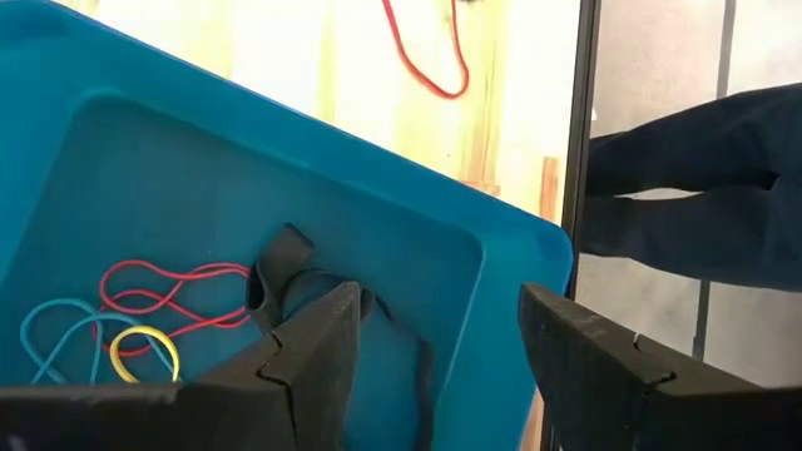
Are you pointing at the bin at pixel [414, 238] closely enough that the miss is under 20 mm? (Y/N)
N

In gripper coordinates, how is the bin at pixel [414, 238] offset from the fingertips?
left: 5 mm, down: 35 mm, forward: 137 mm

